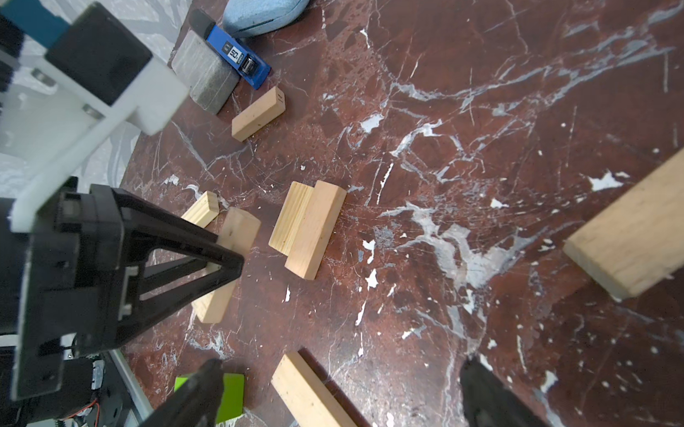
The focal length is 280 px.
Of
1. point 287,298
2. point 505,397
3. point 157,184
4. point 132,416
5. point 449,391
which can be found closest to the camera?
point 505,397

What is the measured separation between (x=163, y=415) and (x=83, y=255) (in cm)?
8.6

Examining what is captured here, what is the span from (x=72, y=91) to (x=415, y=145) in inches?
7.69

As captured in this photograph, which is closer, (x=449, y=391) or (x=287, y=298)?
(x=449, y=391)

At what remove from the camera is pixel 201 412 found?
0.079 meters

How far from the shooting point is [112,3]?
21.91 inches

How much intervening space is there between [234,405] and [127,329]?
13.6 centimetres

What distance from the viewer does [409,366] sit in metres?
0.178

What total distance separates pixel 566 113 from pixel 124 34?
23.2cm

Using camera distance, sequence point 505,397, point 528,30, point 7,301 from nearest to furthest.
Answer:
point 505,397 < point 7,301 < point 528,30

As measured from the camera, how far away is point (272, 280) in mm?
263

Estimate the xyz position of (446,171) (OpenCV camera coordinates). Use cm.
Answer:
(7.3, -2.7, 19.6)

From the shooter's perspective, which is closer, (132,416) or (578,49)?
(578,49)

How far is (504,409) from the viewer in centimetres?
7.1

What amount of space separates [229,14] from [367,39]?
0.229 meters

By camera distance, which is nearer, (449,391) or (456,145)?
(449,391)

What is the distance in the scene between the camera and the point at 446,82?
21.3 cm

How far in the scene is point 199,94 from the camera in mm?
371

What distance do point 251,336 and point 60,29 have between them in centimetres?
23.3

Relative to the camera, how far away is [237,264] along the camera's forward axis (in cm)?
19.3

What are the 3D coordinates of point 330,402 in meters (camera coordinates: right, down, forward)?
(-0.008, 0.122, 0.193)

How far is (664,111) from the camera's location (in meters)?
0.143

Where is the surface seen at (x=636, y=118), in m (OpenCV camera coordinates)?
(0.154, -0.046, 0.148)
